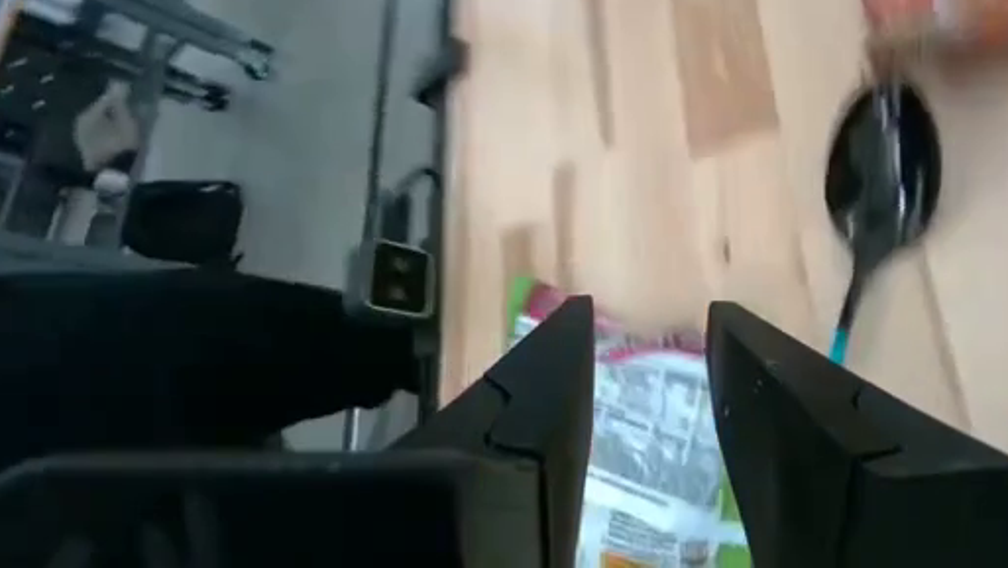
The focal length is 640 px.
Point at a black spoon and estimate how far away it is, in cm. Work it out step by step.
Position in the image: (885, 173)
Edges: (832, 220), (930, 220)
Size in pixels = 930 - 832 = 98 px
Physical size ≈ 3.4 cm
Distance from the camera = focal length · physical size / size in pixels = 640 · 3.4 / 98 = 22.2 cm
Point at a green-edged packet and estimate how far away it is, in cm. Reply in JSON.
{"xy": [641, 449], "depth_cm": 23.8}
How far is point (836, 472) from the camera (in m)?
0.062
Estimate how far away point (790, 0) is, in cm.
29.2
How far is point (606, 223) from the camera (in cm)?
33.0
